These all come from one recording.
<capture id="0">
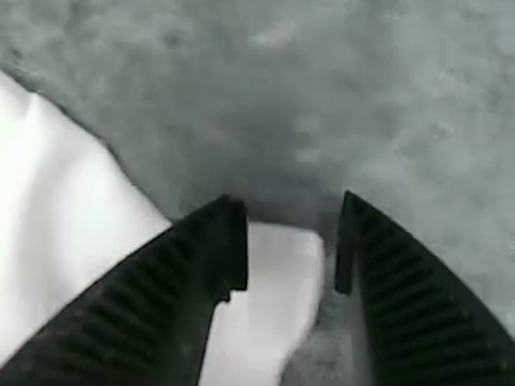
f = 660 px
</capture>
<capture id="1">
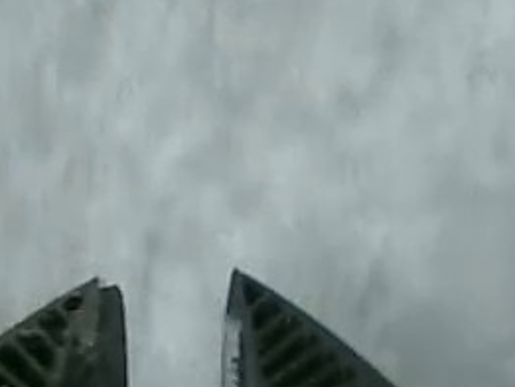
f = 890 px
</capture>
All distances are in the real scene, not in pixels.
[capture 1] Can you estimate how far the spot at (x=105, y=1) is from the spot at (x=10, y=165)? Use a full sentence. The vector from the spot at (x=10, y=165) to the spot at (x=105, y=1) has a length of 3.9 centimetres.
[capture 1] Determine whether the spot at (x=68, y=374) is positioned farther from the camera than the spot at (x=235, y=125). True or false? false
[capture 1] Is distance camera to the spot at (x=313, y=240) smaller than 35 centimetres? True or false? true
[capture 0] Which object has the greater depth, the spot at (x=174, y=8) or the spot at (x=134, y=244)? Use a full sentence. For the spot at (x=174, y=8) versus the spot at (x=134, y=244), the deeper object is the spot at (x=134, y=244).
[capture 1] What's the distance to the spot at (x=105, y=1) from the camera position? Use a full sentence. The depth of the spot at (x=105, y=1) is 16.5 centimetres.
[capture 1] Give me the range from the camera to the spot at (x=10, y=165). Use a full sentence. In camera coordinates, the spot at (x=10, y=165) has a depth of 17.8 centimetres.
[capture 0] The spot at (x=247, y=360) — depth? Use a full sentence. The distance between the lens and the spot at (x=247, y=360) is 15.8 centimetres.
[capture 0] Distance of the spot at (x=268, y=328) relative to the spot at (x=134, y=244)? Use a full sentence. Measured point to point, the spot at (x=134, y=244) and the spot at (x=268, y=328) are 3.7 centimetres apart.
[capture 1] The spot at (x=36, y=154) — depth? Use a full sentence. Measured from the camera, the spot at (x=36, y=154) is 17.8 centimetres away.
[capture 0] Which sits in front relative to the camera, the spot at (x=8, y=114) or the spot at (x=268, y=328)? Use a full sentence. The nearer to the camera, of the spot at (x=8, y=114) and the spot at (x=268, y=328), is the spot at (x=8, y=114).
